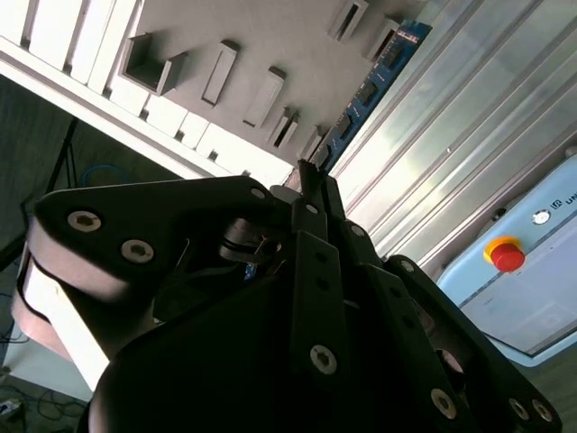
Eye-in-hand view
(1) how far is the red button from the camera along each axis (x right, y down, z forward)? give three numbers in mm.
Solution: (222, 42, 354)
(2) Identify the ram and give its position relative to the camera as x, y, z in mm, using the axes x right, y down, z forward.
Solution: (35, -53, 155)
